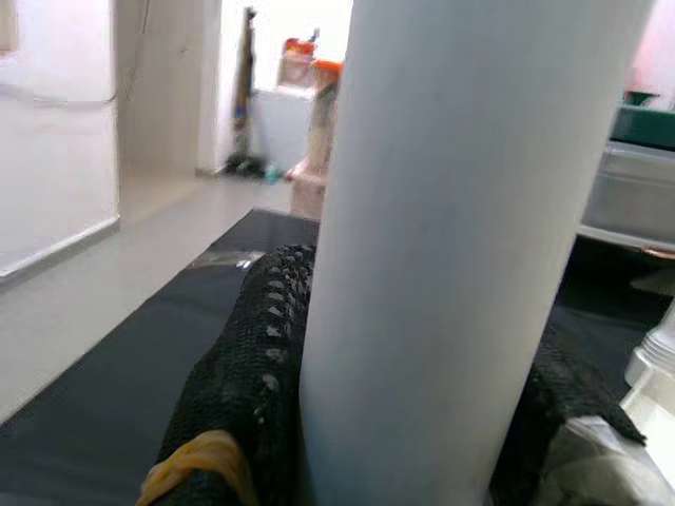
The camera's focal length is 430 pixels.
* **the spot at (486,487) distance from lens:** 6.2 cm
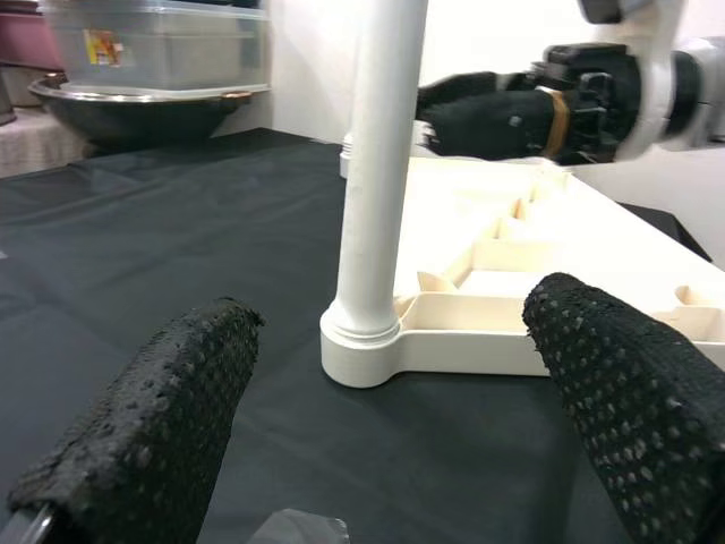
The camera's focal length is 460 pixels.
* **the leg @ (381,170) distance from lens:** 22.4 cm
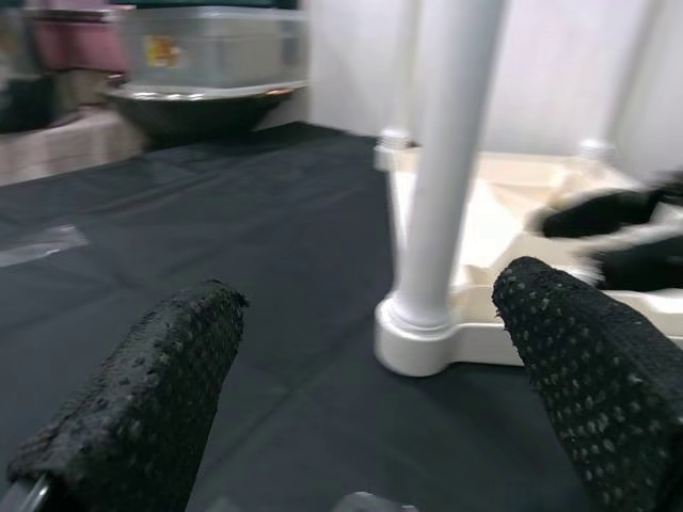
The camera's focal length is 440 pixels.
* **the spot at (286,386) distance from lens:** 24.9 cm
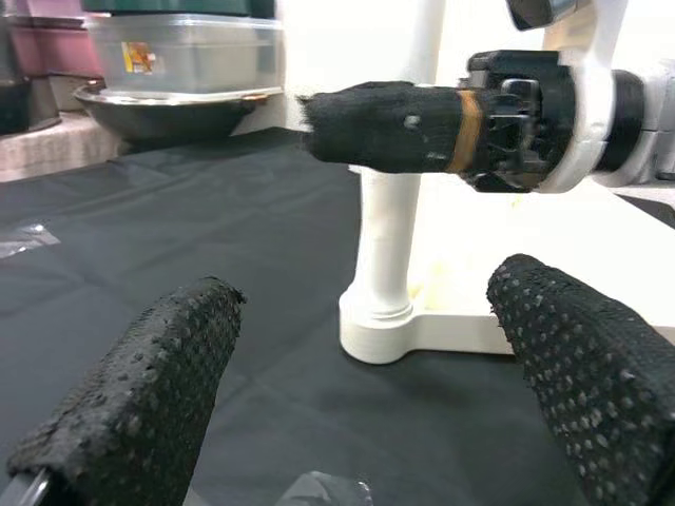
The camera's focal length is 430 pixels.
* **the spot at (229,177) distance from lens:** 61.4 cm
